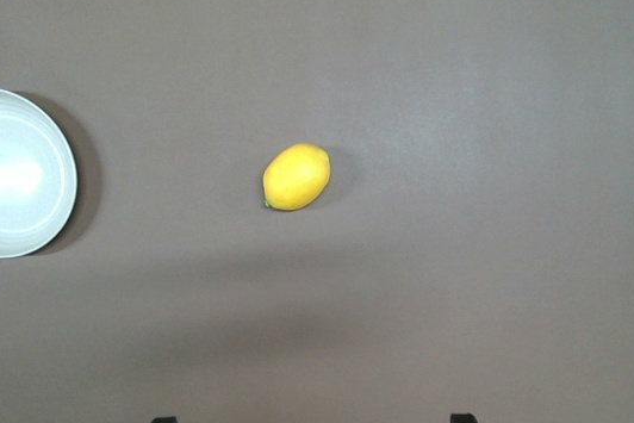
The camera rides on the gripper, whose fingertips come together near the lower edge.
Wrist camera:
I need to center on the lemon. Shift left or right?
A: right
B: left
B
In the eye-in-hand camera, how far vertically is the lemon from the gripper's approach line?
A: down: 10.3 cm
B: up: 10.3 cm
B
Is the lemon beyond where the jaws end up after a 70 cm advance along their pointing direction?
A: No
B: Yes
A
